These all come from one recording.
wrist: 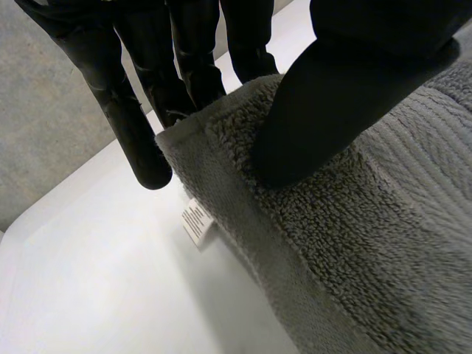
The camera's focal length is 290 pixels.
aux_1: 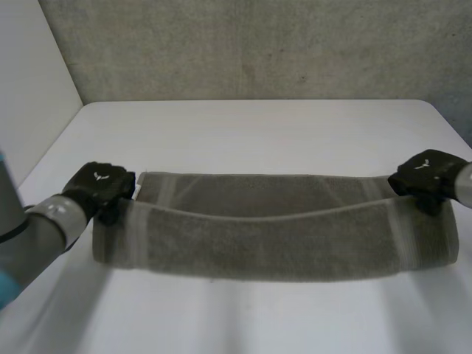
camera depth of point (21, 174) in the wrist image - 58 cm
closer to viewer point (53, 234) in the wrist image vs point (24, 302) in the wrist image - point (24, 302) in the wrist image
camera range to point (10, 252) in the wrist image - 48 cm
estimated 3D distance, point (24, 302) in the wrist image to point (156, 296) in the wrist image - 22 cm
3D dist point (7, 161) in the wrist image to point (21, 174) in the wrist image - 3 cm
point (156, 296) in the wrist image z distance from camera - 25 cm
